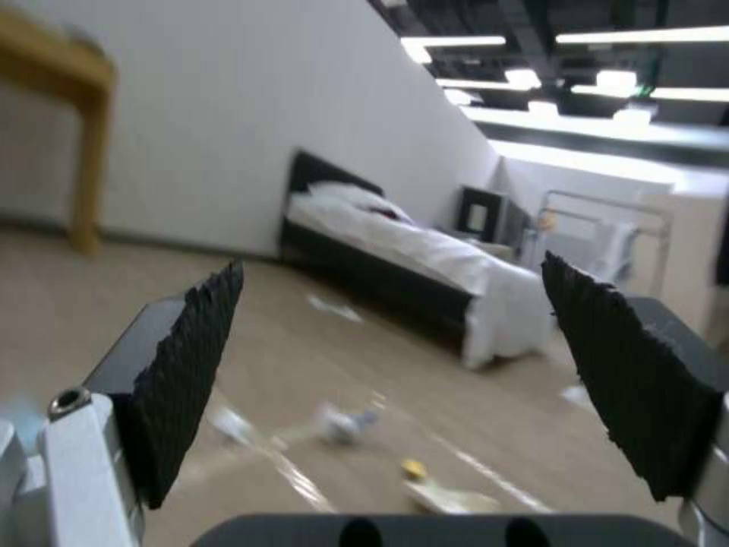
How far back from the lens is the spot at <630, 128>? Answer in cm. Just the number.
711
what is distance of the spot at <16, 278> to the camera
Answer in cm. Just the number.
144
Which has the lower depth value, the spot at <71, 90> or the spot at <203, 492>?
spot at <203, 492>
I need to know: is the spot at <93, 213> nearer the camera than the spot at <361, 59> is? True or false?
true
camera to the spot at <259, 38> distance pls
Answer in cm. Just the number.
291
Estimate how far the spot at <16, 278> lies from the spot at <630, 128> in the physical scene. Answer in cm. Just the number.
889
